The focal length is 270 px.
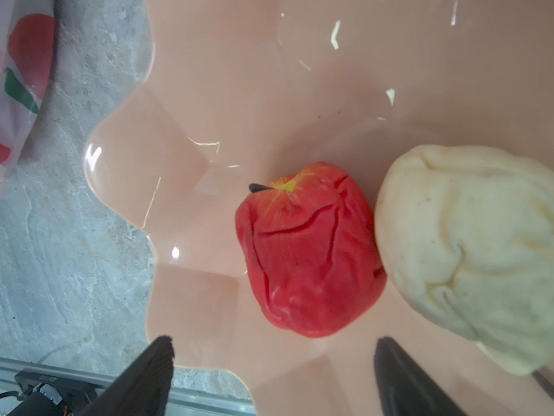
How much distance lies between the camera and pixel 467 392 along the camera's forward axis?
16.3cm

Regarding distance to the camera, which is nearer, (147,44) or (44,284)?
(147,44)

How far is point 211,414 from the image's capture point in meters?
0.283

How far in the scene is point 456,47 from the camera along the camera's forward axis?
0.366ft

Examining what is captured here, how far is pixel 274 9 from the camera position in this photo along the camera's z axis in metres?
0.127

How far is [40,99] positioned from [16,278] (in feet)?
0.873

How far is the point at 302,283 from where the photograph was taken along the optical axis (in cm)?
10.7

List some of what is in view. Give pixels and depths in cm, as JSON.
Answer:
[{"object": "plate", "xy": [452, 61], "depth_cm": 11.4}]

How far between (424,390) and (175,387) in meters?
0.297

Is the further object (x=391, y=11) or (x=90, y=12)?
(x=90, y=12)

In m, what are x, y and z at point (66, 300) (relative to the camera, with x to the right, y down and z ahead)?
(-0.242, 0.099, 0.313)

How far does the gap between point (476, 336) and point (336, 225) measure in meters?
0.057

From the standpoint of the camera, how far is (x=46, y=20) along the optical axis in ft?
0.563

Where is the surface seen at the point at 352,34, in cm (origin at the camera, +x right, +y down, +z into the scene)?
(3.4, -7.4, 12.1)

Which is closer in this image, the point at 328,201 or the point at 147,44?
the point at 328,201

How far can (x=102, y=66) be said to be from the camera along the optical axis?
0.600 feet

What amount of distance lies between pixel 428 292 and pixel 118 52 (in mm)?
215

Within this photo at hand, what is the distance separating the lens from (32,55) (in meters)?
0.176
